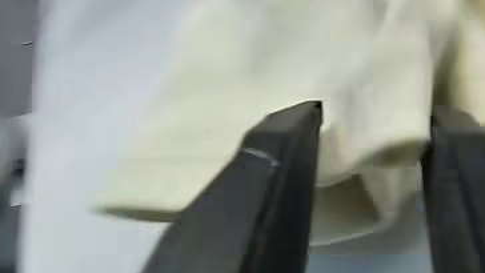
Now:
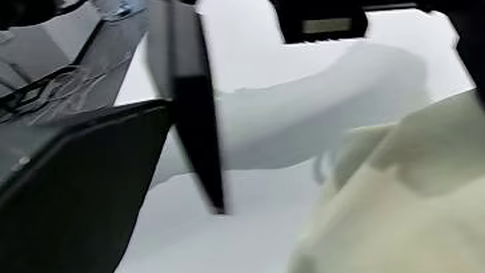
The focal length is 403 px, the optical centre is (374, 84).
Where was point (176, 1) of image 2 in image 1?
out of view
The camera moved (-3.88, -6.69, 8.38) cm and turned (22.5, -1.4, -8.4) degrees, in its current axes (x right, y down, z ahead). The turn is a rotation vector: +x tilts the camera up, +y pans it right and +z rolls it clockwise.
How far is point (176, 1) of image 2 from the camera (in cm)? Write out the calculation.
Same point in image 1: out of view, so can't triangulate
Depth by eye ≈ 12.8 cm
